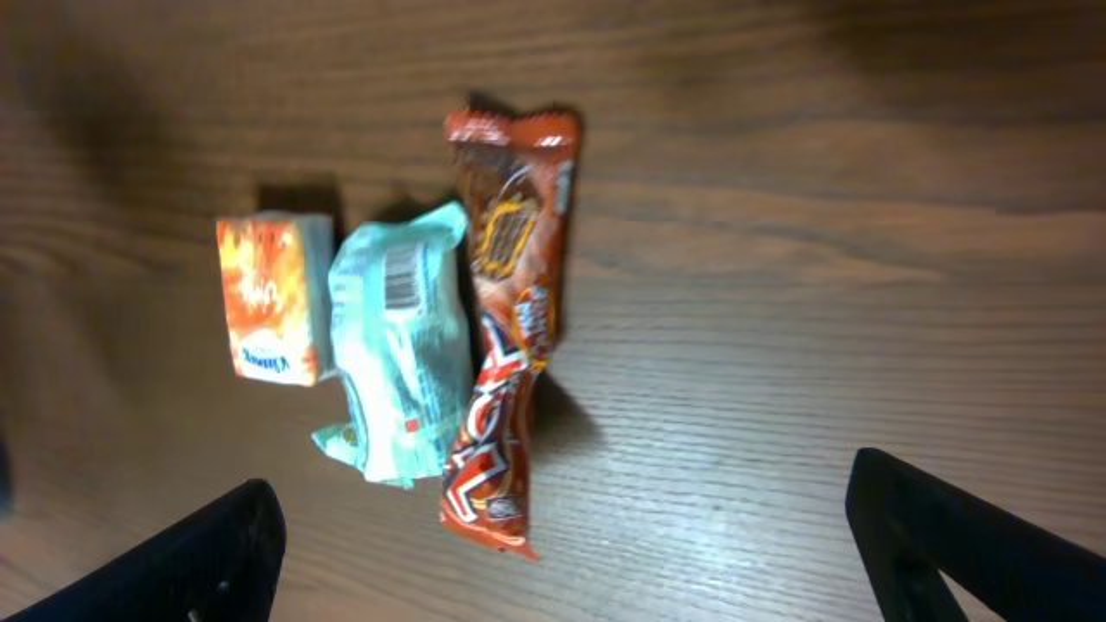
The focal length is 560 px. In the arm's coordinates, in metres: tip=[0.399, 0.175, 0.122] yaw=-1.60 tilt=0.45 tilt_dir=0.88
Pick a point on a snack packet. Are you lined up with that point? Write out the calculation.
Snack packet: at (512, 152)
Spot straight below the gripper: (672, 350)
Gap right in the image ≈ -0.058 m
Gap up in the image ≈ 0.073 m
Image right, in the arm's axes = (cos(yaw), sin(yaw)) = (cos(-1.60), sin(-1.60)) = (-0.029, -1.000)
Image up, in the arm's axes = (-sin(yaw), cos(yaw)) = (1.000, -0.029)
Move = gap right * image right + gap up * image up = -0.058 * (-0.029, -1.000) + 0.073 * (1.000, -0.029) = (0.075, 0.056) m
Goal = tip + move = (0.399, 0.175) + (0.075, 0.056) = (0.474, 0.231) m
Length of the move = sqrt(0.075^2 + 0.056^2) = 0.094 m
Lined up (within 0.02 m)? 0.094 >= 0.02, so no
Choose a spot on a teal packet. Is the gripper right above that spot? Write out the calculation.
Teal packet: at (398, 320)
Spot straight below the gripper: (672, 350)
Gap right in the image ≈ -0.094 m
Gap up in the image ≈ 0.012 m
Image right, in the arm's axes = (cos(yaw), sin(yaw)) = (cos(-1.60), sin(-1.60)) = (-0.029, -1.000)
Image up, in the arm's axes = (-sin(yaw), cos(yaw)) = (1.000, -0.029)
Move = gap right * image right + gap up * image up = -0.094 * (-0.029, -1.000) + 0.012 * (1.000, -0.029) = (0.015, 0.094) m
Goal = tip + move = (0.399, 0.175) + (0.015, 0.094) = (0.414, 0.269) m
Length of the move = sqrt(0.015^2 + 0.094^2) = 0.095 m
Lined up (within 0.02 m)? 0.095 >= 0.02, so no
